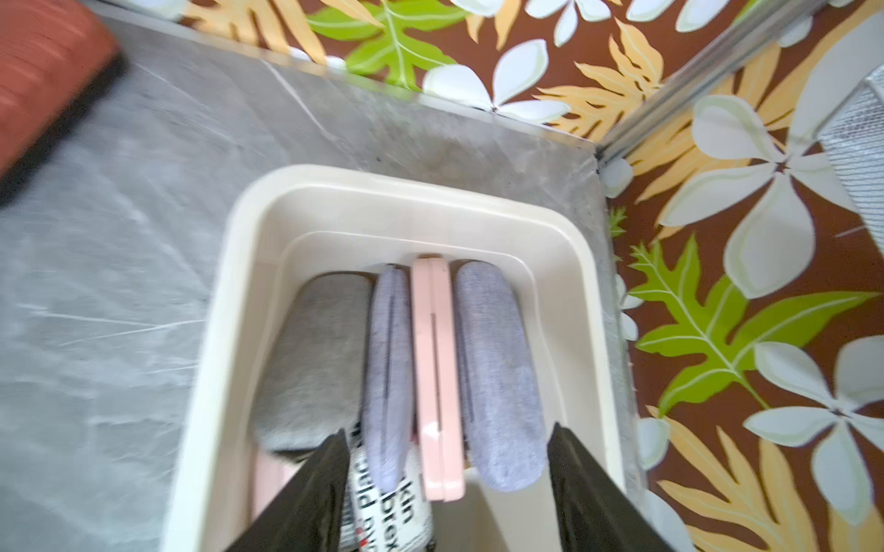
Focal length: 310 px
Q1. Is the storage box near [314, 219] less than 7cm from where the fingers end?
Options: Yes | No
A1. No

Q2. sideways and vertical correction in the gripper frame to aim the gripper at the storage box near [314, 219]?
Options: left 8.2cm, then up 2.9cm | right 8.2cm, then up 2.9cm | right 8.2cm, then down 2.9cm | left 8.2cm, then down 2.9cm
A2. left 8.2cm, then up 2.9cm

